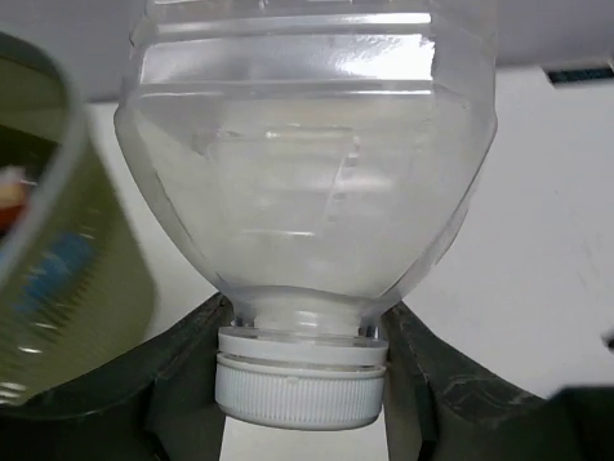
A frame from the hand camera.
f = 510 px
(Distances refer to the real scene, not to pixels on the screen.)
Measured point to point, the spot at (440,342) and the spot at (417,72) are 5.4 centimeters apart.
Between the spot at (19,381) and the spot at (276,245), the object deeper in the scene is the spot at (19,381).
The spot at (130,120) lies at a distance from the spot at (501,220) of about 58.1 centimeters.
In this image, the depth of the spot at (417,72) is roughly 9.8 centimeters.
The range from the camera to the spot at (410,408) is 8.4 centimeters.
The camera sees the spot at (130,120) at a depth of 10.9 centimeters.
